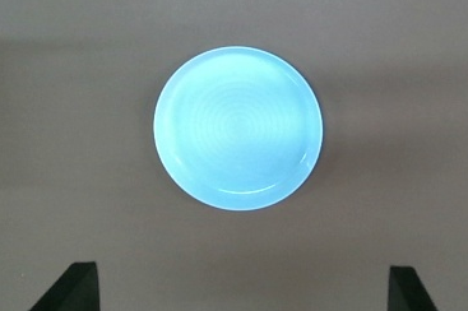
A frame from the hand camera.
The plate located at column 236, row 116 lies at roughly 54.9 centimeters from the camera.
To line up with the plate, the gripper must shift left.
